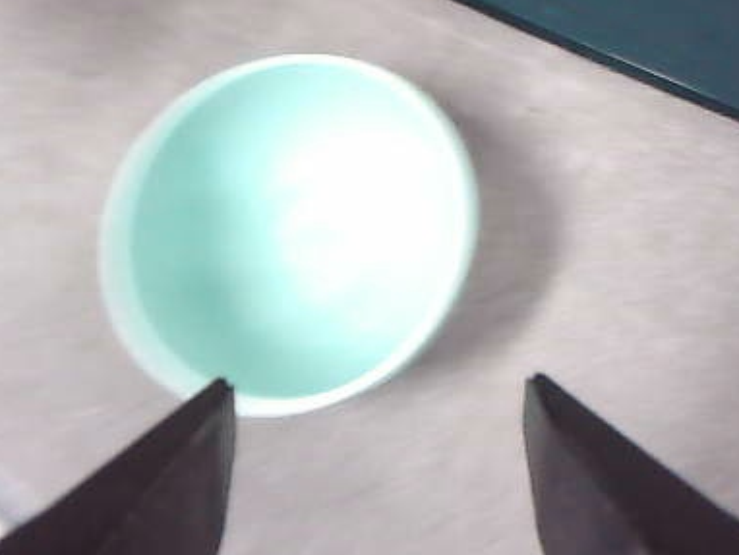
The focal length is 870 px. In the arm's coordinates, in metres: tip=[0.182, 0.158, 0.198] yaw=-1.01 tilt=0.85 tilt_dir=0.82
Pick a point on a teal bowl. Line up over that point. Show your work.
Teal bowl: at (289, 219)
Where the gripper would land: (530, 520)
Gap right in the picture ≈ -0.082 m
Gap up in the picture ≈ 0.108 m
Picture right, in the arm's axes = (cos(yaw), sin(yaw)) = (cos(-1.01), sin(-1.01)) = (0.532, -0.847)
Picture up, in the arm's axes = (-sin(yaw), cos(yaw)) = (0.847, 0.532)
Move = gap right × picture right + gap up × picture up = -0.082 × (0.532, -0.847) + 0.108 × (0.847, 0.532) = (0.048, 0.127) m
Target = tip + move = (0.182, 0.158) + (0.048, 0.127) = (0.230, 0.285) m
Length of the move = √(0.048² + 0.127²) = 0.136 m
Lined up before the move (within 0.02 m)? 0.136 ≥ 0.02, so no
